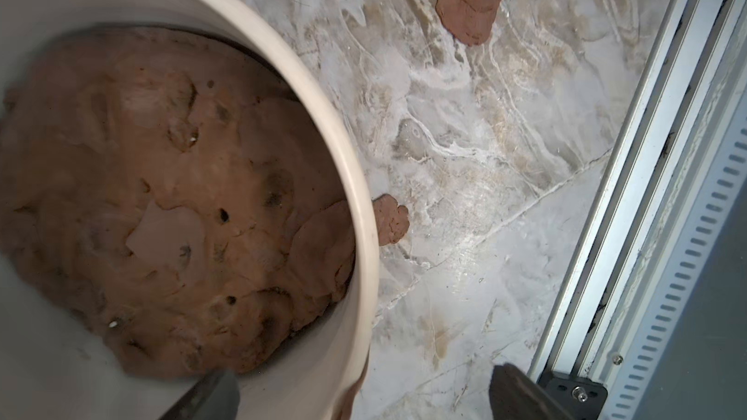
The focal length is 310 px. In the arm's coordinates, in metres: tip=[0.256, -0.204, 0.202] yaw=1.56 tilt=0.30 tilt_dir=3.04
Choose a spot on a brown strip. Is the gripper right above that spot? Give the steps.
Brown strip: pixel (344, 411)
Where the gripper would land: (363, 349)
Offset right in the picture ≈ -0.008 m
Offset up in the picture ≈ -0.024 m
Picture right, in the arm's axes = (cos(yaw), sin(yaw)) = (cos(1.56), sin(1.56)) = (0.011, 1.000)
Picture up, in the arm's axes = (-sin(yaw), cos(yaw)) = (-1.000, 0.011)
Move = offset right × picture right + offset up × picture up = -0.008 × (0.011, 1.000) + (-0.024) × (-1.000, 0.011) = (0.024, -0.008) m
Target = tip + move = (0.256, -0.204) + (0.024, -0.008) = (0.280, -0.212) m
Distance to move = √(0.024² + (-0.008)²) = 0.025 m
Lined up (within 0.02 m)? 0.025 ≥ 0.02, so no
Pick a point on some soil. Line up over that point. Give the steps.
Soil: pixel (144, 206)
Where the gripper would land: (363, 349)
Offset right in the picture ≈ -0.107 m
Offset up in the picture ≈ 0.041 m
Picture right, in the arm's axes = (cos(yaw), sin(yaw)) = (cos(1.56), sin(1.56)) = (0.011, 1.000)
Picture up, in the arm's axes = (-sin(yaw), cos(yaw)) = (-1.000, 0.011)
Move = offset right × picture right + offset up × picture up = -0.107 × (0.011, 1.000) + 0.041 × (-1.000, 0.011) = (-0.042, -0.107) m
Target = tip + move = (0.256, -0.204) + (-0.042, -0.107) = (0.214, -0.311) m
Distance to move = √((-0.042)² + (-0.107)²) = 0.115 m
Lined up before moving (within 0.02 m)? 0.115 ≥ 0.02, so no
